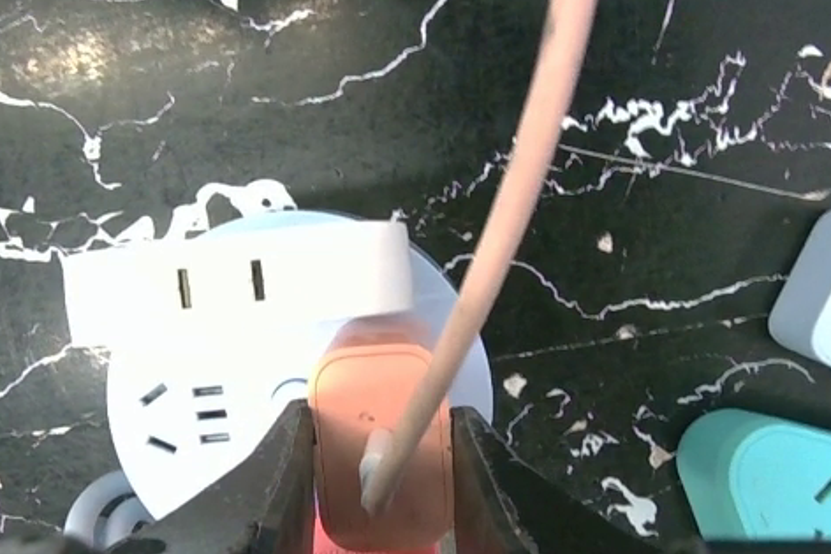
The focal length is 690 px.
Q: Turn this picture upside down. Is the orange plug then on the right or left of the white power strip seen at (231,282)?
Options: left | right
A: left
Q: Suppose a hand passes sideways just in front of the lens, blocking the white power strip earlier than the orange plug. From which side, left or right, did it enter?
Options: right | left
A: left
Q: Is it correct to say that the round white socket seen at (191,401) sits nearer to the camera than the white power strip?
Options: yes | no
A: no
